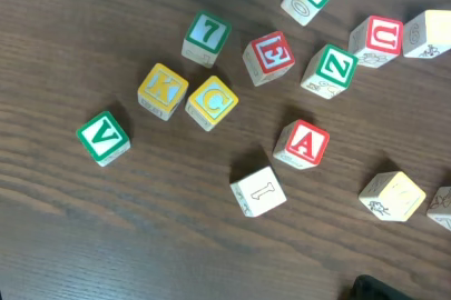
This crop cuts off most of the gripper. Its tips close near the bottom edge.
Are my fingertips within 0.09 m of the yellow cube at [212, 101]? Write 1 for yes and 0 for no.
0
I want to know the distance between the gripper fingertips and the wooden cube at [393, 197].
0.260 m
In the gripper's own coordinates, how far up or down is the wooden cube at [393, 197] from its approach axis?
down 0.073 m
